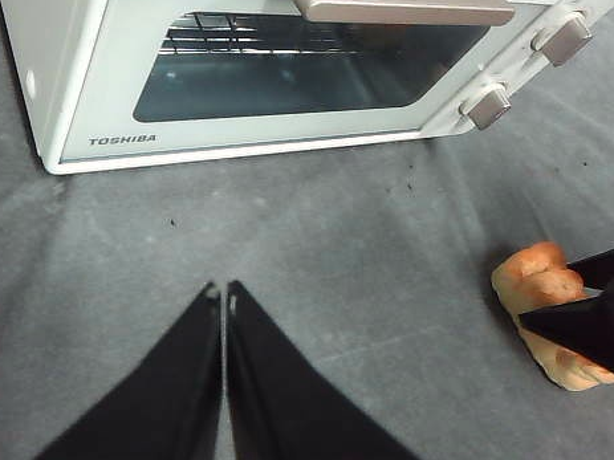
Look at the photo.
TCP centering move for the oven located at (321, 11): Right: 4.1cm, up: 3.8cm.
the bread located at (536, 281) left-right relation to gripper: Right.
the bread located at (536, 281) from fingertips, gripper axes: Right: 22.3cm, down: 16.7cm, forward: 27.2cm.
